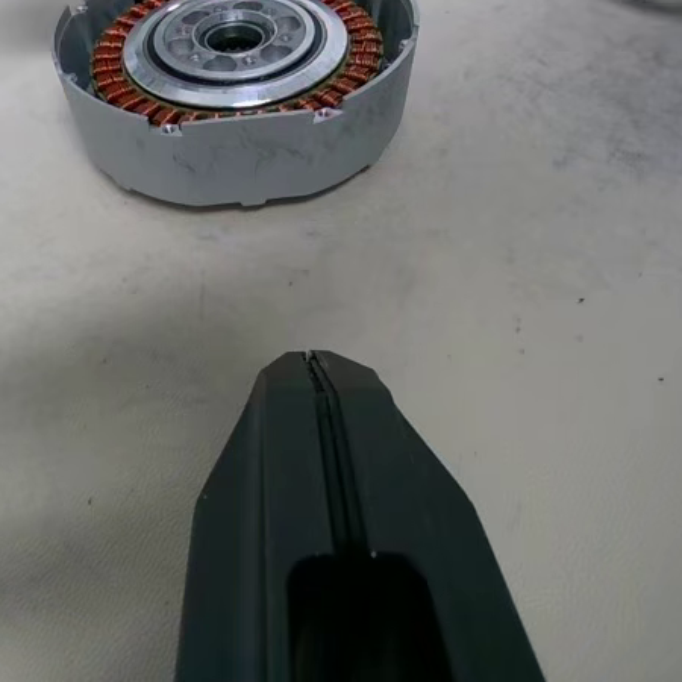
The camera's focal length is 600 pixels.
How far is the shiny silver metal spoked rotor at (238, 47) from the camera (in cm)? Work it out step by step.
Physical size ≈ 5.9 cm
Opposite edges: (125, 47), (347, 47)
Size in the image = 347 − 125 = 222 px
Depth = focal length × physical size / size in the image = 600 × 5.9 / 222 = 15.9 cm
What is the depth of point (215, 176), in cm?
13.9
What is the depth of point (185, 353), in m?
0.128
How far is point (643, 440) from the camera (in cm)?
11.0
